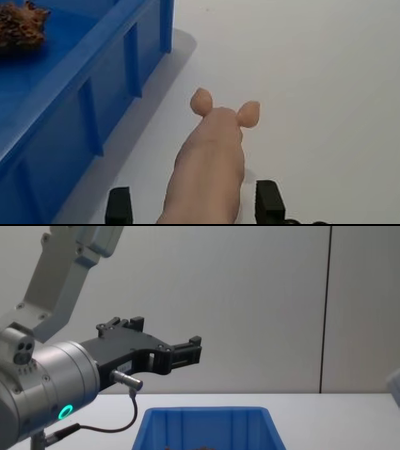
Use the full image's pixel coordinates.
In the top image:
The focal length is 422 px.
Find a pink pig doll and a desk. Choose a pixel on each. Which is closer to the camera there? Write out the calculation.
Pink pig doll: pixel (210, 145), depth ≈ 17.2 cm
Desk: pixel (354, 69), depth ≈ 28.4 cm
Compare the depths: 17.2 < 28.4
Answer: pink pig doll
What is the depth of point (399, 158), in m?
0.23
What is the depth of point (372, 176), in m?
0.22
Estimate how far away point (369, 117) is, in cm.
25.1
